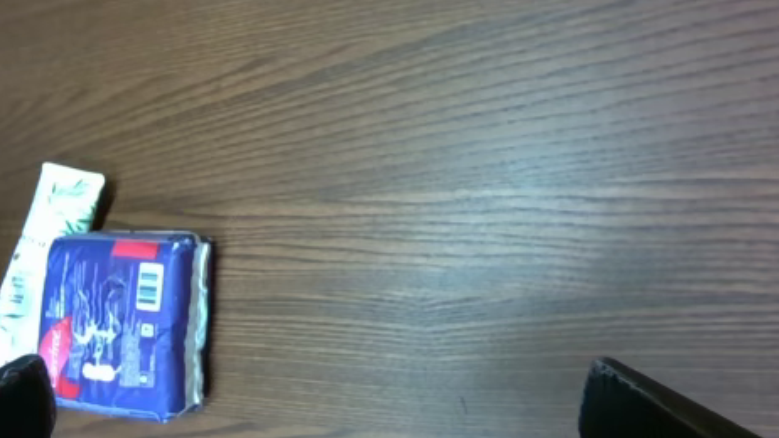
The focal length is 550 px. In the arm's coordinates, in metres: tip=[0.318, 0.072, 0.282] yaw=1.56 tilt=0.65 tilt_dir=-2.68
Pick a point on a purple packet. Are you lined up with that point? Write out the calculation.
Purple packet: pixel (125, 314)
Spot straight below the gripper: (458, 295)
Offset right in the image: about -0.232 m
Offset up in the image: about -0.017 m
Image right, in the arm's axes = (cos(yaw), sin(yaw)) = (cos(1.56), sin(1.56)) = (0.011, 1.000)
Image up, in the arm's axes = (-sin(yaw), cos(yaw)) = (-1.000, 0.011)
Move = offset right * image right + offset up * image up = -0.232 * (0.011, 1.000) + (-0.017) * (-1.000, 0.011) = (0.014, -0.232) m
Target = tip + move = (0.318, 0.072) + (0.014, -0.232) = (0.332, -0.160) m
Distance to move = sqrt(0.014^2 + (-0.232)^2) = 0.232 m
Lined up (within 0.02 m)? 0.232 >= 0.02, so no
